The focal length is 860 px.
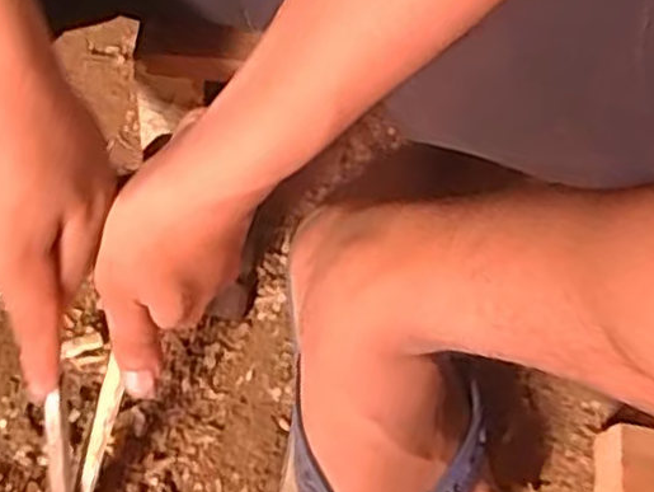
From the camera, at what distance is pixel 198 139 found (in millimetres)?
317

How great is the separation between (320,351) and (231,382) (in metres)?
0.093

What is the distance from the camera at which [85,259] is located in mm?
342

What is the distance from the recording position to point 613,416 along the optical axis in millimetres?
503

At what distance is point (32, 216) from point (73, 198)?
0.67 inches

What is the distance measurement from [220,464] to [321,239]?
0.132 meters

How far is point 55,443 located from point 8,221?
0.123 meters

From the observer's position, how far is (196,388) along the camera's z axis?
47.0cm

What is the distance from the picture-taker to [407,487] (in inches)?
16.03

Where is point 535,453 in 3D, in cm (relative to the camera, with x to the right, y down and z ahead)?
(10.7, 11.0, 48.8)

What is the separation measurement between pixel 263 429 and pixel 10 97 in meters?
0.246

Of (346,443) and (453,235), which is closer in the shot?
(453,235)

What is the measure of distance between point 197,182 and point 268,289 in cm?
19.1

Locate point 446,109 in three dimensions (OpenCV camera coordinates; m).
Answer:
(0.036, -0.044, 0.286)

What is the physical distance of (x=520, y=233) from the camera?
0.993 ft

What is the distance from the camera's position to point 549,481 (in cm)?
48.6

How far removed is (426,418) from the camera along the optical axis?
16.16 inches

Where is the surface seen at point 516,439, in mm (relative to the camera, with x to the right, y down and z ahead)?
(97, 103, 487)

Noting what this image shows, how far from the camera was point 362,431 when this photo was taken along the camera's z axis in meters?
0.397
